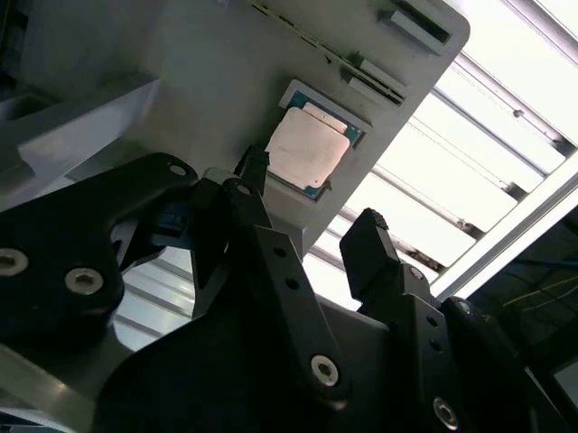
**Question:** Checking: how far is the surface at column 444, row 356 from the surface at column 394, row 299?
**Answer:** 2.6 cm

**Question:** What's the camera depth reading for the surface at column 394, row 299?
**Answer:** 10.9 cm

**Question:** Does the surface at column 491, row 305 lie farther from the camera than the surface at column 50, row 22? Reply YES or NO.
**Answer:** YES

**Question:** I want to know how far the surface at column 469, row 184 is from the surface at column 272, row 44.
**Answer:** 16.2 cm

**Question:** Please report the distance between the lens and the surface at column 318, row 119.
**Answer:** 20.9 cm

